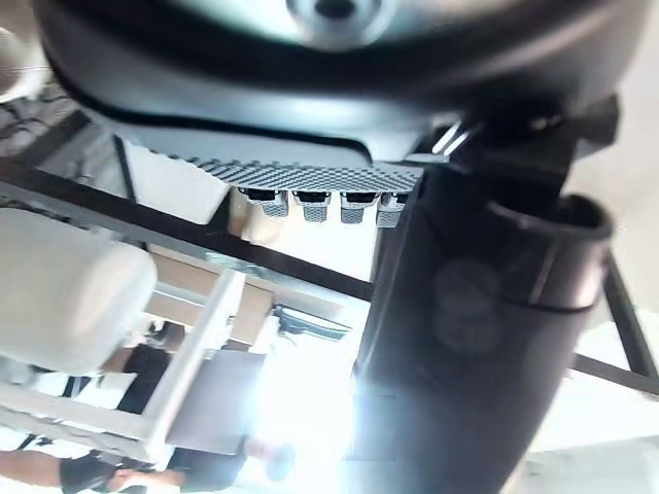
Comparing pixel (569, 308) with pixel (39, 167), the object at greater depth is pixel (39, 167).
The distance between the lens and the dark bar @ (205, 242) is 11.0 inches.
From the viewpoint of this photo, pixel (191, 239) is 10.9 inches away.
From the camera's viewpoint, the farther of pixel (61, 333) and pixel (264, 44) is pixel (61, 333).
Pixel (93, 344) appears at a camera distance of 33.9 inches.
